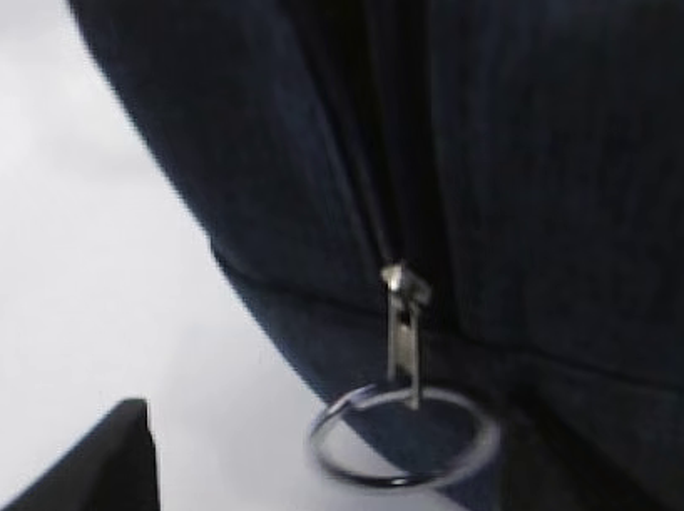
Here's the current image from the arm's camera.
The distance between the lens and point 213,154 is 11 cm.
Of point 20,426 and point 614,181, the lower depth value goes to point 614,181.
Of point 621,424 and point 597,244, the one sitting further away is point 621,424.
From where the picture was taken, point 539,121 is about 8 cm away.
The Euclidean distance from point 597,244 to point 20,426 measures 23 cm.
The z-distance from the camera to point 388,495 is 20 cm.
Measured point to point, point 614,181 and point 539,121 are 1 cm apart.
